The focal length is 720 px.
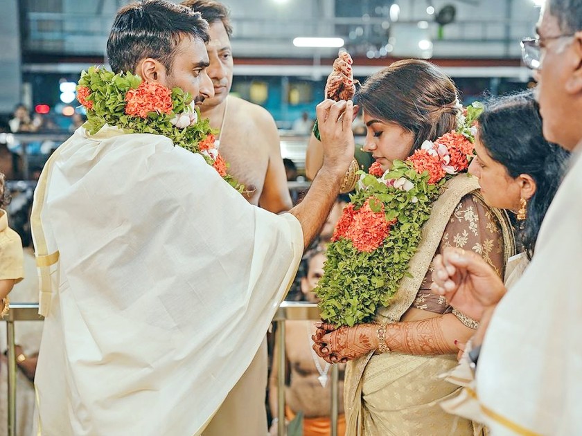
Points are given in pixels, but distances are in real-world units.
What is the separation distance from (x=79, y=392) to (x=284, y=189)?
1.43 m

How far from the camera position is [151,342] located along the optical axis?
2.20 meters

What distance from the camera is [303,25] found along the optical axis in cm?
1688

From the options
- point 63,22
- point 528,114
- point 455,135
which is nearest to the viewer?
point 528,114

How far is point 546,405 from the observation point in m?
1.19

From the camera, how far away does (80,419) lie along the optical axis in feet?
7.34

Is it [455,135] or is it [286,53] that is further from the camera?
[286,53]

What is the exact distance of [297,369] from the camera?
3.76m

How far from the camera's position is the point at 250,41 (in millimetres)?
16609

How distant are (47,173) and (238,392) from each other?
993mm

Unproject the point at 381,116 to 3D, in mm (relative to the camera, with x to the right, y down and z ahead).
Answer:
(304, -341, 2408)

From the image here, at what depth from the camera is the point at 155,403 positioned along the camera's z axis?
218 centimetres

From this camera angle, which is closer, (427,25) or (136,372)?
(136,372)

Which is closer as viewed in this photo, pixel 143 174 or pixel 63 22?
pixel 143 174

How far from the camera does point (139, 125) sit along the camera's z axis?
2350 millimetres

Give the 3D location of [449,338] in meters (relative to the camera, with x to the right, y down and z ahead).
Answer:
(0.47, 0.36, 2.14)

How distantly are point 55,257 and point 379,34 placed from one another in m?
13.6

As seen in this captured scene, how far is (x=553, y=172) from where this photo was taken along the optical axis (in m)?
1.94

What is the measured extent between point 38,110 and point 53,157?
38.0ft

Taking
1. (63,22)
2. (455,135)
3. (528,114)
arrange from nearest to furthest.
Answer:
1. (528,114)
2. (455,135)
3. (63,22)

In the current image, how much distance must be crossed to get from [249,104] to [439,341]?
1.64 m

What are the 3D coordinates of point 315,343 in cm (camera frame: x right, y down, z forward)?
(8, 43, 245)

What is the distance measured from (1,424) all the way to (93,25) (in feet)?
41.5
